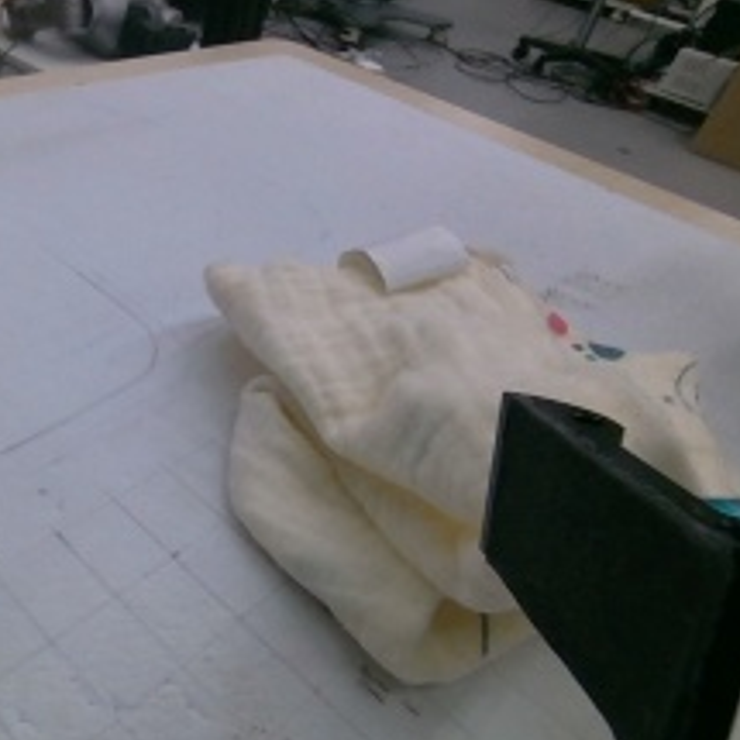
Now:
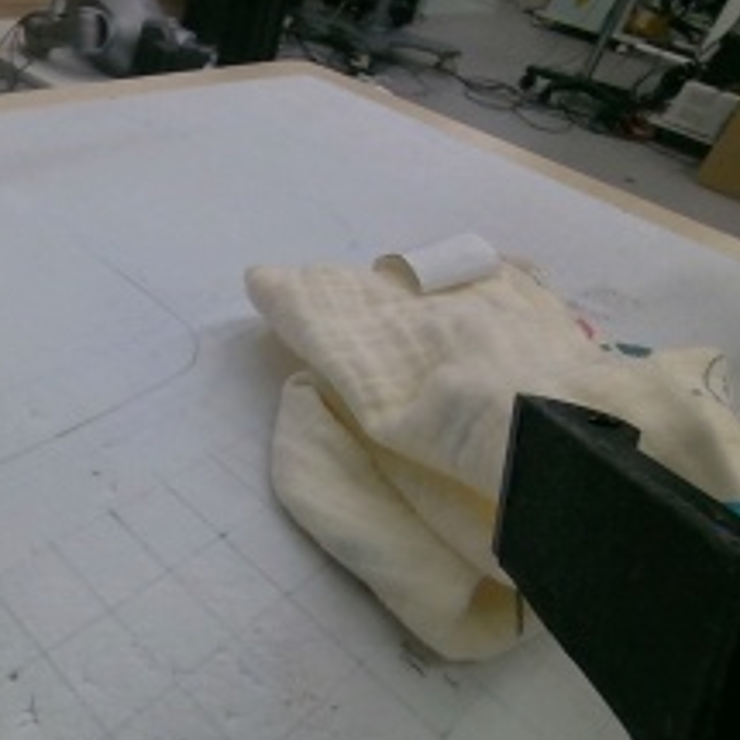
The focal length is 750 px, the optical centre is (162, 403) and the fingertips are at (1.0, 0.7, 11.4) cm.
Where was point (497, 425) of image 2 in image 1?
[457, 437]
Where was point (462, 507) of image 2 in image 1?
[423, 522]
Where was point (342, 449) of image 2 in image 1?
[301, 459]
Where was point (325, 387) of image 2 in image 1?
[284, 393]
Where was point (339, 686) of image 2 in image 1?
[292, 717]
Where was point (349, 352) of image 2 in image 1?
[309, 356]
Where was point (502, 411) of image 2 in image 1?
[464, 421]
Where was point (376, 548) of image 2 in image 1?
[334, 567]
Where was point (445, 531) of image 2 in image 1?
[406, 548]
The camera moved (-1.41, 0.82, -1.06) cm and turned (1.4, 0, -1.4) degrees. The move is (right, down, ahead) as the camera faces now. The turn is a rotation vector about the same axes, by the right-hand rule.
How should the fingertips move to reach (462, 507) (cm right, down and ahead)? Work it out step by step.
In image 1: (423, 522)
Lens distortion: small
With the camera's turn undone = (423, 522) rotated by (-1.4, 0, 1.4) degrees = (421, 547)
Disparity in x = 421 - 462 = -41 px
Pixels from centre = 421 - 162 = 259 px
Depth = (focal length × move right - pixels from centre × move ahead) / disparity = (750 × (-1.41) - 259 × (-1.06)) / (-41) = (-1057.5 - (-274.54)) / (-41) = -782.96 / (-41) = 19.1 cm
Right of the camera = (x - centre x) × depth / focal length = (462 - 162) × 19.1 / 750 = 7.6 cm
Down from the camera = (y - centre y) × depth / focal length = (507 - 403) × 19.1 / 750 = 2.6 cm
Offset = (right, down, depth) - fingertips = (7.6, 2.6, 19.1) - (1.0, 0.7, 11.4) = (6.6, 1.9, 7.7) cm
Is that point where the fingertips would close? no
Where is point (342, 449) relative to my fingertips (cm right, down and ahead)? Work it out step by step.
In image 1: (301, 459)
Lens distortion: small
With the camera's turn undone = (301, 459) rotated by (-1.4, 0, 1.4) degrees = (300, 481)
Disparity in x = 300 - 342 = -42 px
Pixels from centre = 300 - 162 = 138 px
Depth = (focal length × move right - pixels from centre × move ahead) / disparity = (750 × (-1.41) - 138 × (-1.06)) / (-42) = (-1057.5 - (-146.28)) / (-42) = -911.22 / (-42) = 21.7 cm
Right of the camera = (x - centre x) × depth / focal length = (342 - 162) × 21.7 / 750 = 5.2 cm
Down from the camera = (y - centre y) × depth / focal length = (449 - 403) × 21.7 / 750 = 1.3 cm
Offset = (right, down, depth) - fingertips = (5.2, 1.3, 21.7) - (1.0, 0.7, 11.4) = (4.2, 0.6, 10.3) cm
Is that point where the fingertips would close? no
